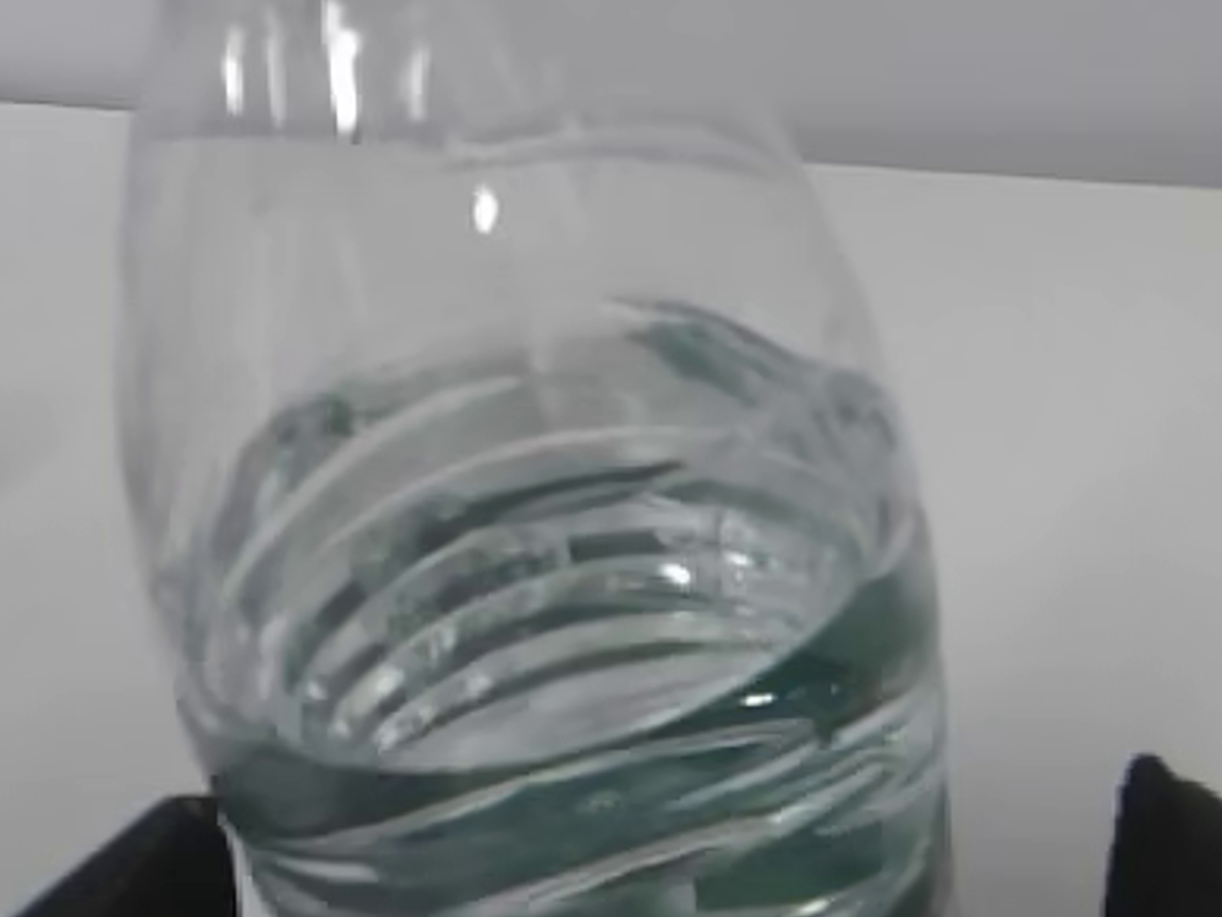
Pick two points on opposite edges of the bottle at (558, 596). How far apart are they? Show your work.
Physical size ~ 14.7 cm
Edge pixels: (165, 635), (930, 560)
Size in pixels = sqrt((930 - 165)**2 + (635 - 560)**2) = 769 px
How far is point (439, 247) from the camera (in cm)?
42.8
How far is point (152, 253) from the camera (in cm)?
45.7
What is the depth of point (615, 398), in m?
0.346
